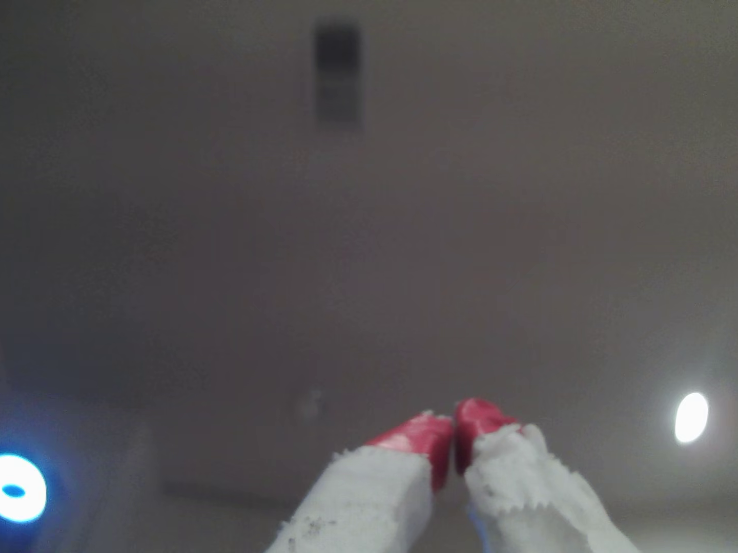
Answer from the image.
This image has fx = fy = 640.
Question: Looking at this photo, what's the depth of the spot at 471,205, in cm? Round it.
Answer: 60

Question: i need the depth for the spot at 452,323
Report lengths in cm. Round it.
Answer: 66

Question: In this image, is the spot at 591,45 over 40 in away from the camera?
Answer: no

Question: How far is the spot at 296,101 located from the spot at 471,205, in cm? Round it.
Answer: 20

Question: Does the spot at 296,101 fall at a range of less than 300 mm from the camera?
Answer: no

